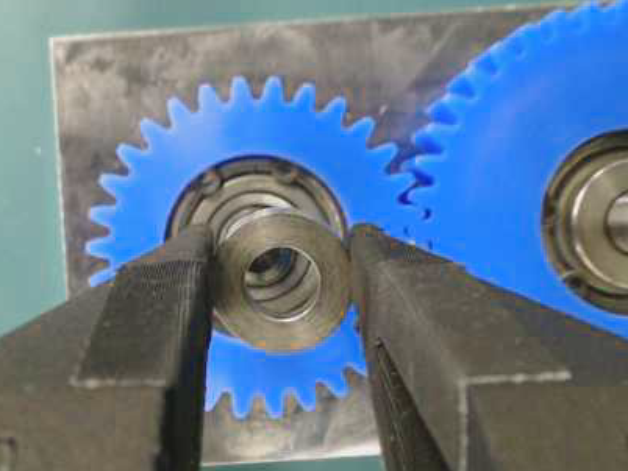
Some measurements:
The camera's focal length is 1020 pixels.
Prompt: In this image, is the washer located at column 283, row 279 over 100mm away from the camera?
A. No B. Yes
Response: B. Yes

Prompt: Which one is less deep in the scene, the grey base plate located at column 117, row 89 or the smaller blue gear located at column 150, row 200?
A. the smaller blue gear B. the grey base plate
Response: A. the smaller blue gear

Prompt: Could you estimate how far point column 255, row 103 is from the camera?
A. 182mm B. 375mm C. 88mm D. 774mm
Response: A. 182mm

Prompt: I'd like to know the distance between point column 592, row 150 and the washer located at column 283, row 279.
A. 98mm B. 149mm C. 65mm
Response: C. 65mm

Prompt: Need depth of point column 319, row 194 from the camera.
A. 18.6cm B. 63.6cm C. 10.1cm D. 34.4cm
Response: A. 18.6cm

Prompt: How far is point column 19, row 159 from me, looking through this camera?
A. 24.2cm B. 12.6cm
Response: A. 24.2cm

